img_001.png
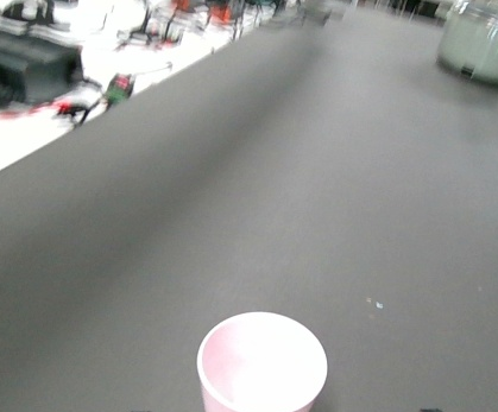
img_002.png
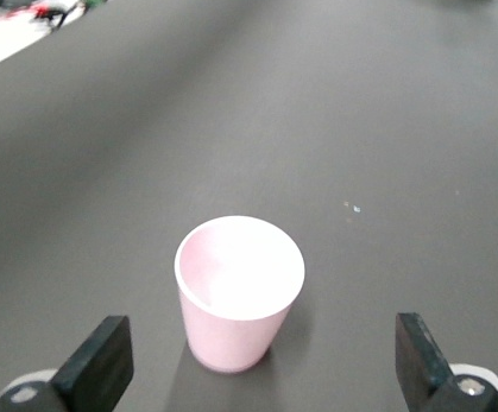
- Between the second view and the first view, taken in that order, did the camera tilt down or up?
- up
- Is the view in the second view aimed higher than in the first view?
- no
